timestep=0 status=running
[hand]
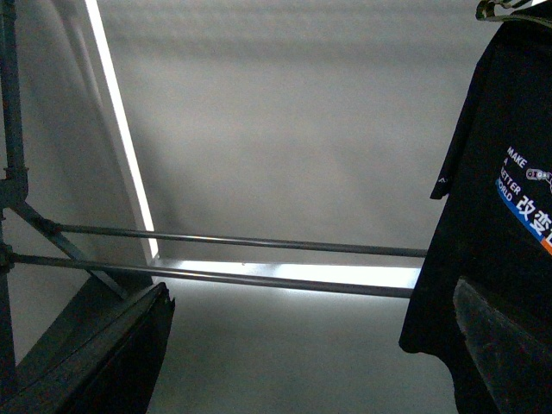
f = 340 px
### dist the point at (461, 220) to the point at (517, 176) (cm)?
13.5

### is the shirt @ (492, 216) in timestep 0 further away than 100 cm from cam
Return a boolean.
false

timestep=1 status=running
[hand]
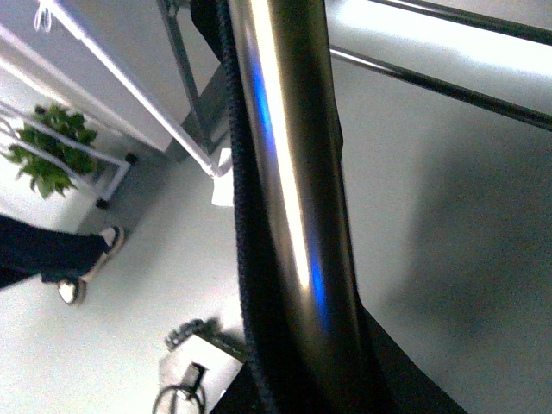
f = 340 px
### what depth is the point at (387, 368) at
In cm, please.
6.5

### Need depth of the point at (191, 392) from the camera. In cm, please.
102.4

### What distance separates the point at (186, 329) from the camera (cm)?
117.2

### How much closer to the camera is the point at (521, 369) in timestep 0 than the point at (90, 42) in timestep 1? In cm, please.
71.0

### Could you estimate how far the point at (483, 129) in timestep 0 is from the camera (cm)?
58.2

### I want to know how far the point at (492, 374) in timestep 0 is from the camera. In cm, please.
8.4

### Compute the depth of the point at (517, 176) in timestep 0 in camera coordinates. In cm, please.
54.7

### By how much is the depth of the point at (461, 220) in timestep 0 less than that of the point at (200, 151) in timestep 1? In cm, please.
56.8

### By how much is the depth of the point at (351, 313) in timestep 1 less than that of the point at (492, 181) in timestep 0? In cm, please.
53.1

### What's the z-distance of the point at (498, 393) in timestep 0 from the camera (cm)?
8.2

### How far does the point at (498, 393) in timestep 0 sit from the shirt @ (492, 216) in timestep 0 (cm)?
62.9

